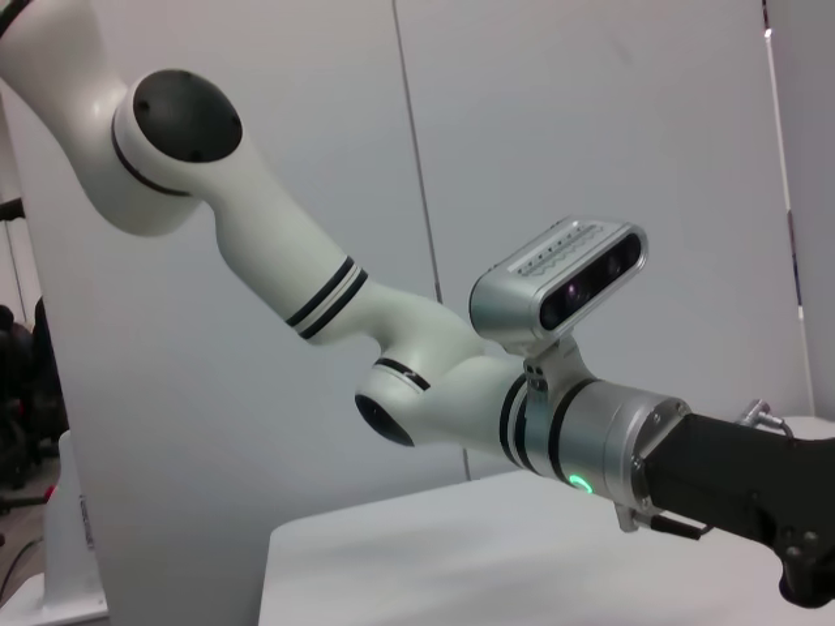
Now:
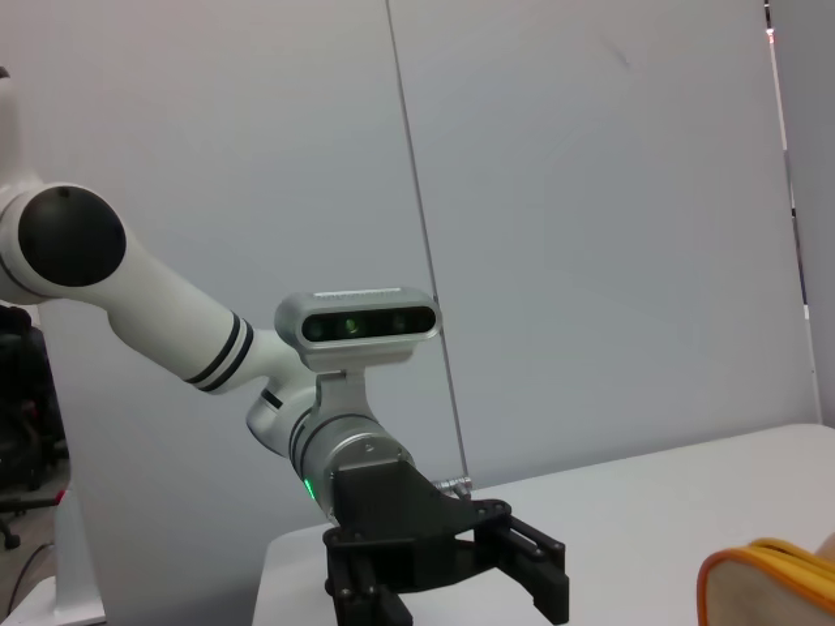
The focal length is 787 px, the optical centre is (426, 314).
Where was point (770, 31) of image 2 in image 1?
[768, 33]
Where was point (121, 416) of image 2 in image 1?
[126, 406]
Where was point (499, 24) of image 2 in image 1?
[503, 21]
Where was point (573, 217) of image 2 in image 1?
[574, 213]
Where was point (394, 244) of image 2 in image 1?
[398, 238]
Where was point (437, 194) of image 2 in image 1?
[441, 189]
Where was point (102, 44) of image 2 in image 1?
[111, 36]
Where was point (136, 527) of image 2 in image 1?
[139, 517]
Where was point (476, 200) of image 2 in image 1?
[480, 195]
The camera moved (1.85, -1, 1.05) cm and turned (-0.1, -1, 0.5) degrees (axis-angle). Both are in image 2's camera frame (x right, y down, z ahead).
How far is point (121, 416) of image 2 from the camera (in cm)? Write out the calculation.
Match in image 1: (126, 406)
Lens distortion: small
Corrected for the turn = (126, 406) rotated by (0.1, 1, -0.5) degrees = (142, 407)
Parallax in x = 142 - 121 = 21 px
Pixels from centre = 142 - 426 = -284 px
Depth = (focal length * move right - pixels from centre * move ahead) / parallax = (787 * 1.85 - (-284) * 1.05) / 21 = (1455.95 - (-298.2)) / 21 = 1754.15 / 21 = 83.5 cm
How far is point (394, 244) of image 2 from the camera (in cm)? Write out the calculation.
Match in image 1: (398, 238)
Lens distortion: small
Corrected for the turn = (398, 238) rotated by (0.1, 1, -0.5) degrees = (411, 237)
Parallax in x = 411 - 394 = 17 px
Pixels from centre = 411 - 426 = -15 px
Depth = (focal length * move right - pixels from centre * move ahead) / parallax = (787 * 1.85 - (-15) * 1.05) / 17 = (1455.95 - (-15.75)) / 17 = 1471.7 / 17 = 86.6 cm
